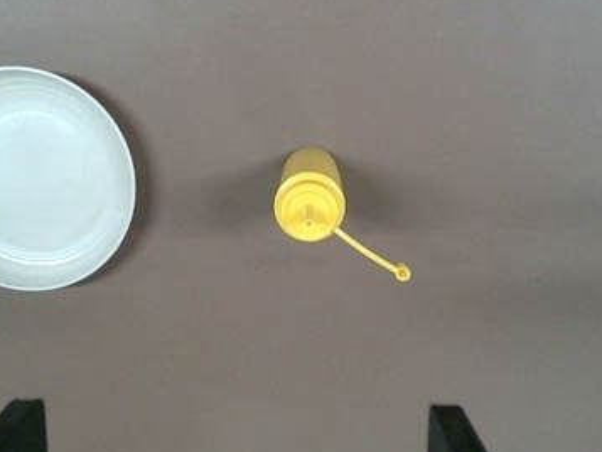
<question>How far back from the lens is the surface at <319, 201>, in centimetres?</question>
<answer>The distance from the camera to the surface at <319, 201> comes out to 43.3 centimeters.</answer>
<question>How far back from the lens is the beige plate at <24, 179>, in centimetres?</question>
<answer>The z-distance from the camera to the beige plate at <24, 179> is 57.4 centimeters.</answer>
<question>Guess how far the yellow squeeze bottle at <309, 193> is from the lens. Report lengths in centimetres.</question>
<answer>The depth at the yellow squeeze bottle at <309, 193> is 43.2 centimeters.</answer>
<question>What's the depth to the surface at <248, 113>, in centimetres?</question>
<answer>In camera coordinates, the surface at <248, 113> has a depth of 55.9 centimeters.</answer>
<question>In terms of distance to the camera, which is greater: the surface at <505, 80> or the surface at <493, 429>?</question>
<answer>Of the surface at <505, 80> and the surface at <493, 429>, the one farther from the camera is the surface at <493, 429>.</answer>
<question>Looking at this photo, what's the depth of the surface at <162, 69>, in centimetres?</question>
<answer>Seen from the camera, the surface at <162, 69> lies at a depth of 55.1 centimeters.</answer>
